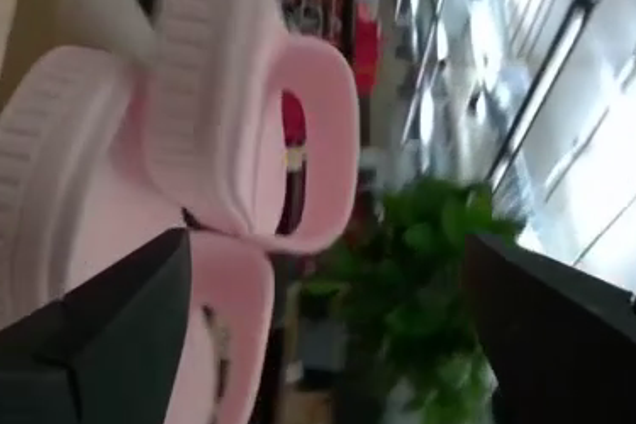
Where's the pink slides near (x=214, y=134) relative to you, gripper frame, all three ways (cm)? Tell me briefly. 3cm left, 1cm up and 4cm forward, gripper frame.
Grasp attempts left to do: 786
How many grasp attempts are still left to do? There are 786 grasp attempts left to do.
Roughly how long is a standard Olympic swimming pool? 50 metres
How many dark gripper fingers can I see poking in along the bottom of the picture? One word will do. Two
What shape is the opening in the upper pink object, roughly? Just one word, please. Oval
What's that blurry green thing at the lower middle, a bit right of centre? It looks like a leafy green plant.
